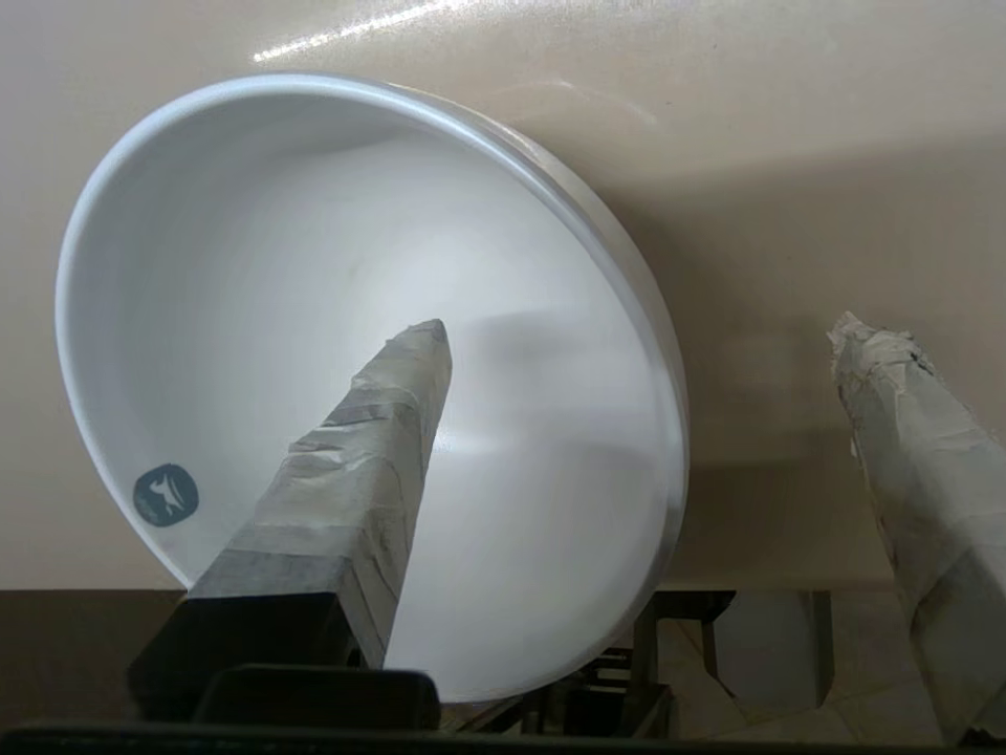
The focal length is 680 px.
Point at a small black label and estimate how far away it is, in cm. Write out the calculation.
Location: (163, 489)
Endpoints: (152, 469), (178, 521)
Span in pixels = √((178 - 152)² + (521 - 469)²) = 58 px
Actual span ≈ 1.2 cm
Depth = focal length × actual span / span in pixels = 680 × 1.2 / 58 = 14.1 cm
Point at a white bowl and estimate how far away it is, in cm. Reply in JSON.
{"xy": [312, 211], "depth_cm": 12.5}
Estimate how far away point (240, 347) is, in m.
0.132
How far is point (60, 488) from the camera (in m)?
0.207
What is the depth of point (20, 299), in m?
0.180
